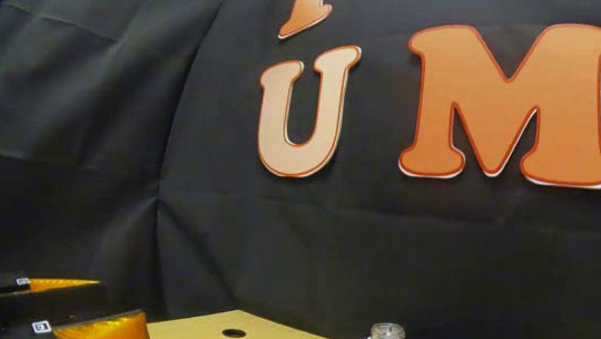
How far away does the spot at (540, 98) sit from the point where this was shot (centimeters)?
About 44.3 centimeters

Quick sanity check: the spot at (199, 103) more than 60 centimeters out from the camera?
Yep

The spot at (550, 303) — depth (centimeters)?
About 38.5 centimeters

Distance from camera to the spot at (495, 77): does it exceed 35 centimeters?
Yep

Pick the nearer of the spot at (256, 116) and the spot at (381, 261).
The spot at (381, 261)

